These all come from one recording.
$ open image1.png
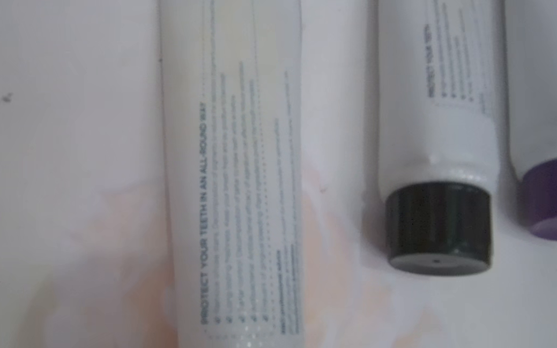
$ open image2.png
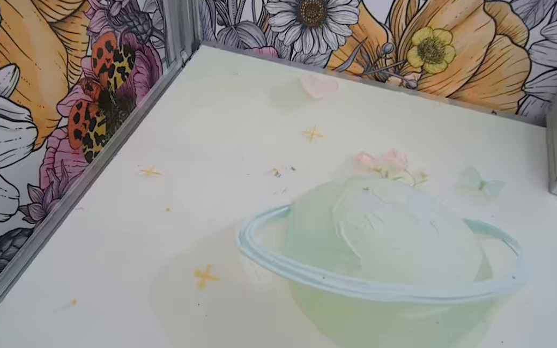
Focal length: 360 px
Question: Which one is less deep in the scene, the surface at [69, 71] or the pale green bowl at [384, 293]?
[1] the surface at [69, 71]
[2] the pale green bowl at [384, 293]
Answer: [2] the pale green bowl at [384, 293]

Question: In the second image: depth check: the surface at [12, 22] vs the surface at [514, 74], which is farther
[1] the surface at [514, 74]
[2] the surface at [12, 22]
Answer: [1] the surface at [514, 74]

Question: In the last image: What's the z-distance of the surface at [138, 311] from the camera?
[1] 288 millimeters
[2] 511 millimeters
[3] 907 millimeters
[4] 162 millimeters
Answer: [1] 288 millimeters

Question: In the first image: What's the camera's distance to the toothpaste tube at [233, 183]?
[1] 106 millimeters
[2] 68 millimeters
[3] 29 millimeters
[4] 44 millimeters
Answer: [1] 106 millimeters

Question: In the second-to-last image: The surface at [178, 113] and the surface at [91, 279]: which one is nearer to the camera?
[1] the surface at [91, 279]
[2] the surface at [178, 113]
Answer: [1] the surface at [91, 279]

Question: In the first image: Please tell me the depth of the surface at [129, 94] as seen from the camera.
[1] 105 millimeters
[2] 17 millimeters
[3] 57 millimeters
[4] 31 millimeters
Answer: [1] 105 millimeters

